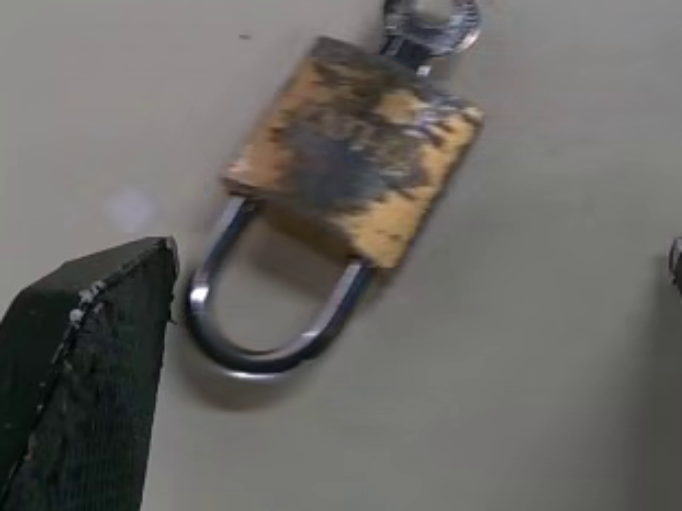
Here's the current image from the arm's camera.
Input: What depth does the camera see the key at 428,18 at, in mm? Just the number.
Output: 113
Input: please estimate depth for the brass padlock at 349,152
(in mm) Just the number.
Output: 103
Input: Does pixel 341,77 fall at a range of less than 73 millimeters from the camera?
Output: No
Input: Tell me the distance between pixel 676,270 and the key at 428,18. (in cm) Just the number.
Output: 4
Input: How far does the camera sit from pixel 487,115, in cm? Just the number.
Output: 11
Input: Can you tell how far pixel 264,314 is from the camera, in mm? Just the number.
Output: 106
